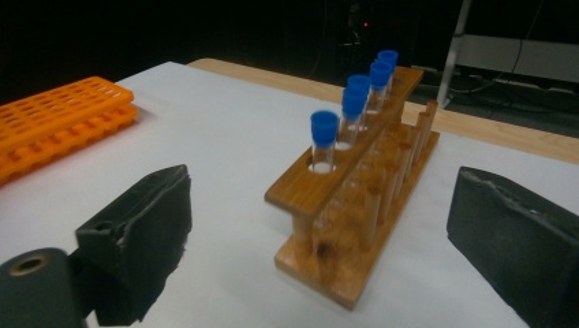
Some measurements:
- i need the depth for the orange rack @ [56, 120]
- It's roughly 36.6 centimeters from the lens.
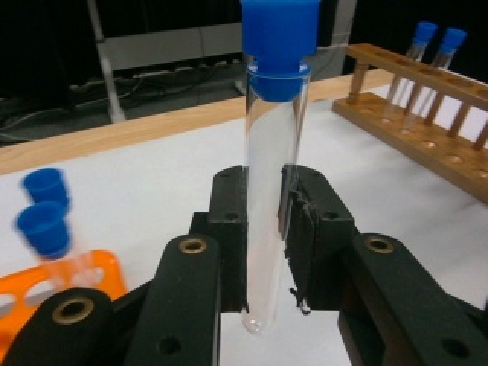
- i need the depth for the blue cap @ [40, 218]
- It's roughly 12.3 centimeters from the lens.
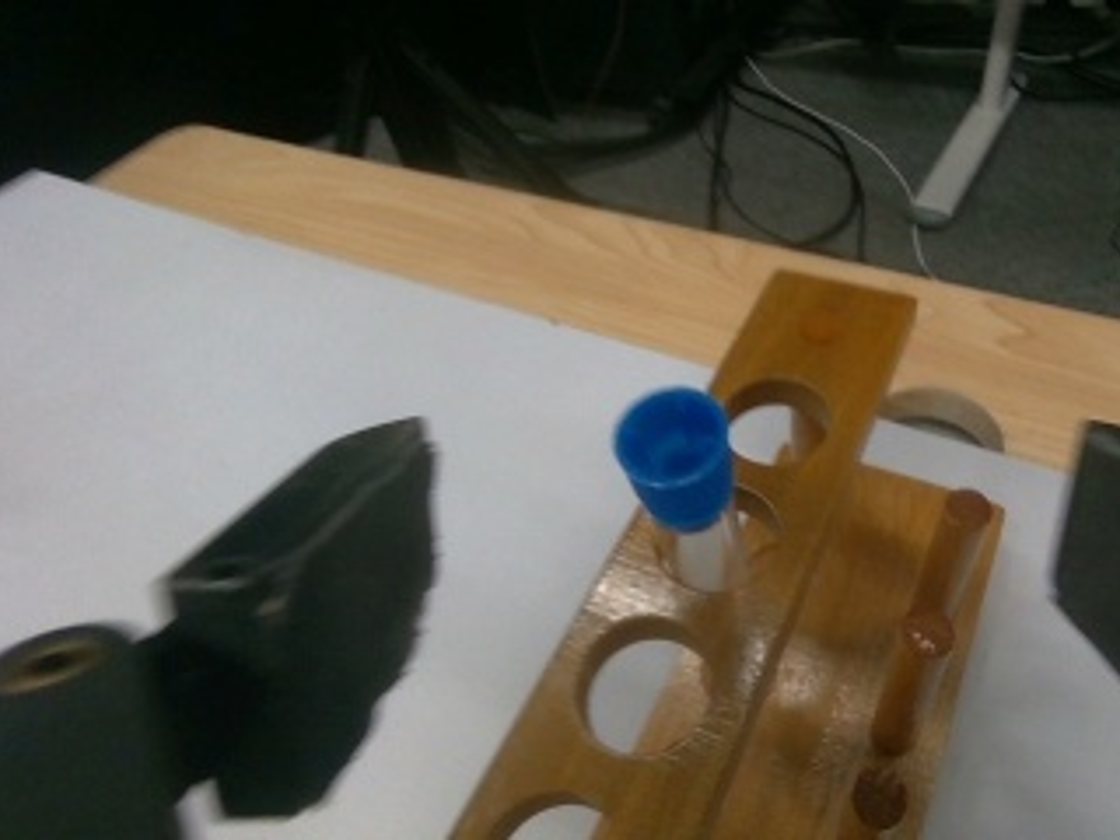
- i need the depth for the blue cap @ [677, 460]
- It's roughly 10.8 centimeters from the lens.
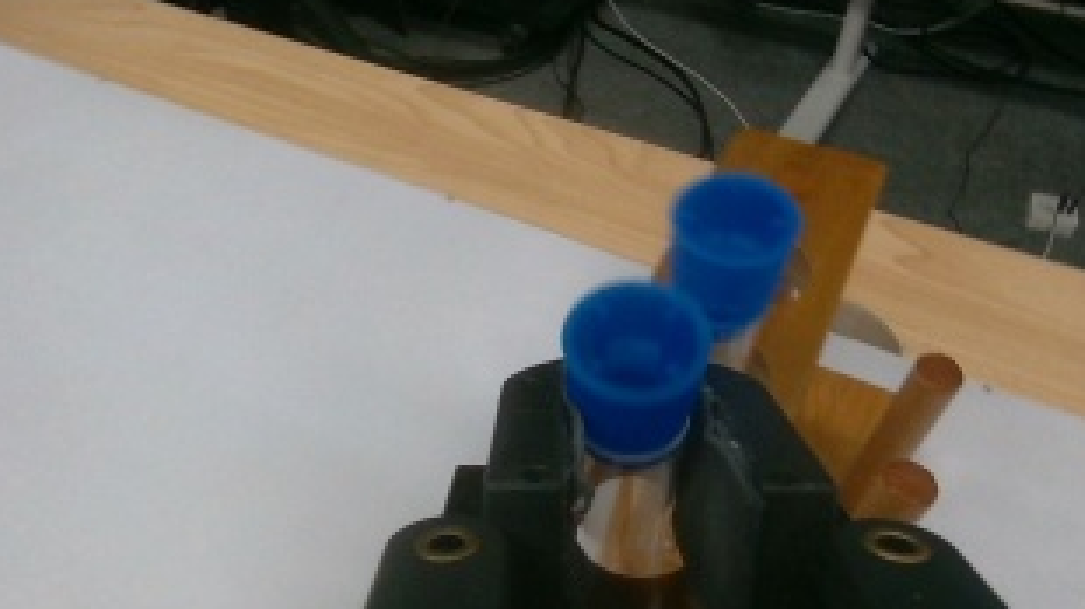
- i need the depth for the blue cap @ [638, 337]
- It's roughly 8.0 centimeters from the lens.
